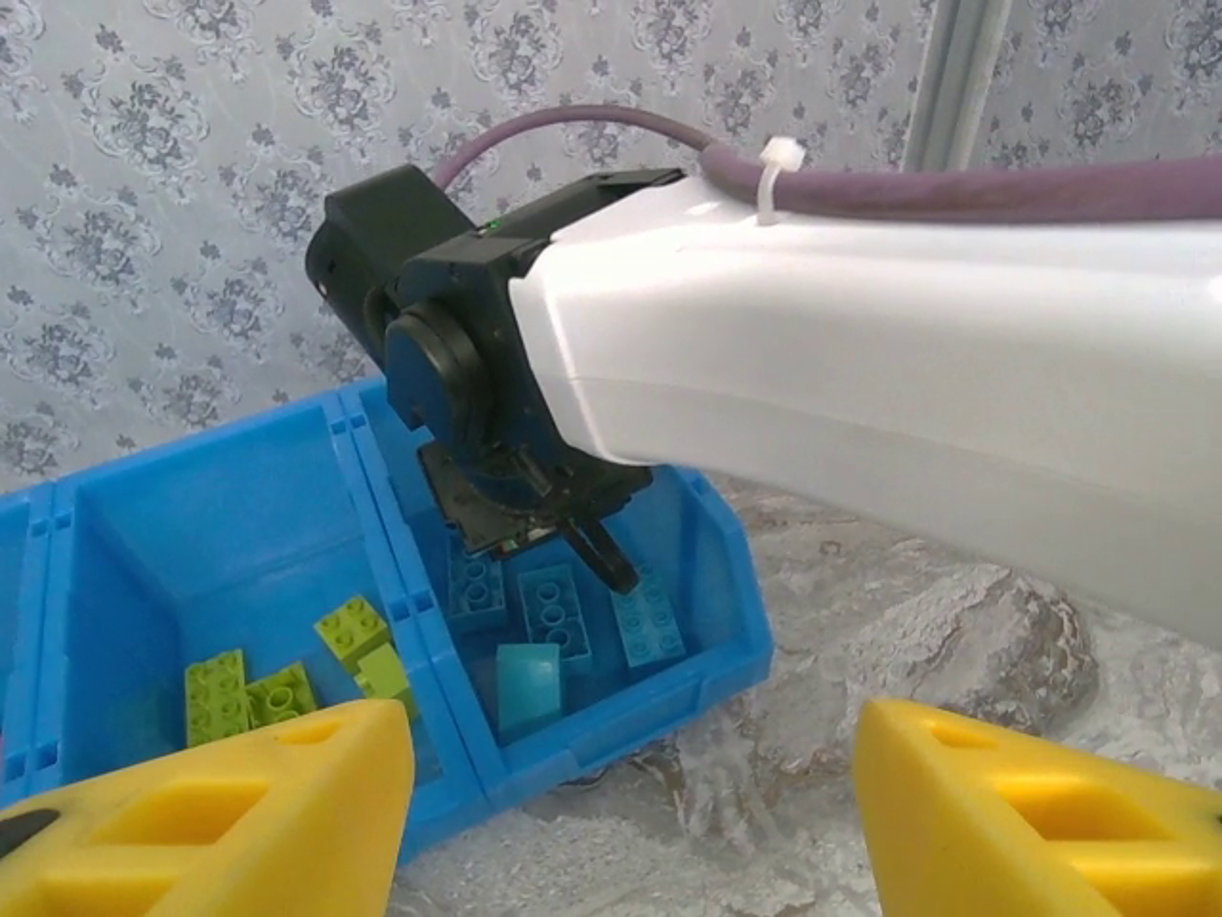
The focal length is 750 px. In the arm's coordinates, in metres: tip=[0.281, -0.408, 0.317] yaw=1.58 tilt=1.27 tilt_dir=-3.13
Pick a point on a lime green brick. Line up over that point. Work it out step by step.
Lime green brick: at (214, 682)
Spot straight below the gripper: below the picture
Offset right in the picture ≈ -0.236 m
Offset up in the picture ≈ 0.172 m
Picture right, in the arm's axes = (cos(yaw), sin(yaw)) = (cos(1.58), sin(1.58)) = (-0.009, 1.000)
Picture up, in the arm's axes = (-sin(yaw), cos(yaw)) = (-1.000, -0.009)
Move = offset right * picture right + offset up * picture up = -0.236 * (-0.009, 1.000) + 0.172 * (-1.000, -0.009) = (-0.170, -0.238) m
Goal = tip + move = (0.281, -0.408) + (-0.170, -0.238) = (0.111, -0.646) m
Length of the move = sqrt((-0.170)^2 + (-0.238)^2) = 0.292 m
Lined up before the move (within 0.02 m)? 0.292 >= 0.02, so no
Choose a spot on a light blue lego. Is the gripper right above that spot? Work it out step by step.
Light blue lego: at (548, 591)
Spot straight below the gripper: below the picture
Offset right in the picture ≈ -0.052 m
Offset up in the picture ≈ 0.222 m
Picture right, in the arm's axes = (cos(yaw), sin(yaw)) = (cos(1.58), sin(1.58)) = (-0.009, 1.000)
Picture up, in the arm's axes = (-sin(yaw), cos(yaw)) = (-1.000, -0.009)
Move = offset right * picture right + offset up * picture up = -0.052 * (-0.009, 1.000) + 0.222 * (-1.000, -0.009) = (-0.222, -0.054) m
Goal = tip + move = (0.281, -0.408) + (-0.222, -0.054) = (0.059, -0.462) m
Length of the move = sqrt((-0.222)^2 + (-0.054)^2) = 0.228 m
Lined up (within 0.02 m)? 0.228 >= 0.02, so no
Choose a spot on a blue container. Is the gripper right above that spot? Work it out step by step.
Blue container: at (676, 526)
Spot straight below the gripper: below the picture
Offset right in the picture ≈ 0.021 m
Offset up in the picture ≈ 0.225 m
Picture right, in the arm's axes = (cos(yaw), sin(yaw)) = (cos(1.58), sin(1.58)) = (-0.009, 1.000)
Picture up, in the arm's axes = (-sin(yaw), cos(yaw)) = (-1.000, -0.009)
Move = offset right * picture right + offset up * picture up = 0.021 * (-0.009, 1.000) + 0.225 * (-1.000, -0.009) = (-0.225, 0.019) m
Goal = tip + move = (0.281, -0.408) + (-0.225, 0.019) = (0.056, -0.389) m
Length of the move = sqrt((-0.225)^2 + 0.019^2) = 0.226 m
Lined up (within 0.02 m)? 0.226 >= 0.02, so no
